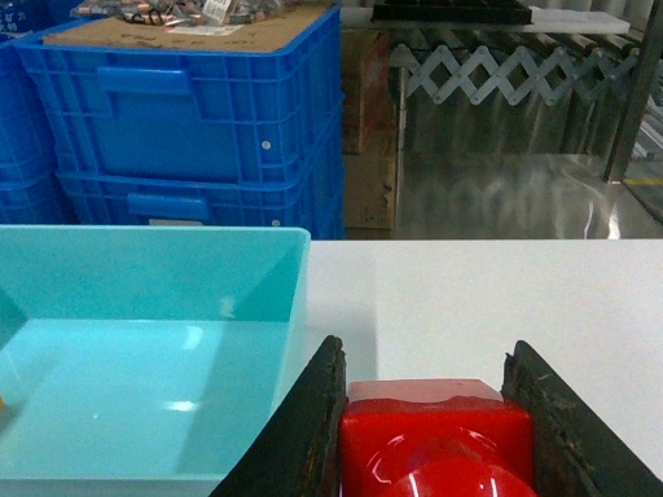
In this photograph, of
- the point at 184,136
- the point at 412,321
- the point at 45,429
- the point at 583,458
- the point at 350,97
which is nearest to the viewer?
the point at 583,458

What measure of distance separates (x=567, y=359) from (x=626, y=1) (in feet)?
6.459

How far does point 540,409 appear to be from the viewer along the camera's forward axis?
78 millimetres

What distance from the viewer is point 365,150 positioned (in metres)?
1.059

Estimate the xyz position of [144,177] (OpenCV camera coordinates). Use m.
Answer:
(-0.233, -0.088, 0.669)

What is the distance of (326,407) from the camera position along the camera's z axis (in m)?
0.081

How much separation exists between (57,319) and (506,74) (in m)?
1.291

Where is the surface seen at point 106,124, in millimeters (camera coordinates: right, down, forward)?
(-266, -147, 637)

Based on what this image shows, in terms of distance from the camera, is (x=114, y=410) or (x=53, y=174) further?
(x=53, y=174)

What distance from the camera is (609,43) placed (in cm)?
142.1

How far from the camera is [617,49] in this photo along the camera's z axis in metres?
1.382

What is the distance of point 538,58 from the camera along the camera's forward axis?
139.6cm

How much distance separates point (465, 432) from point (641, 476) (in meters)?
0.025

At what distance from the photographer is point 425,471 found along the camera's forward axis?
71mm

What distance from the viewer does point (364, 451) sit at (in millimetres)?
79

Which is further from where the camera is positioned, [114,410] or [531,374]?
[114,410]

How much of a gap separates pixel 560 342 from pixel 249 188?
0.390 m

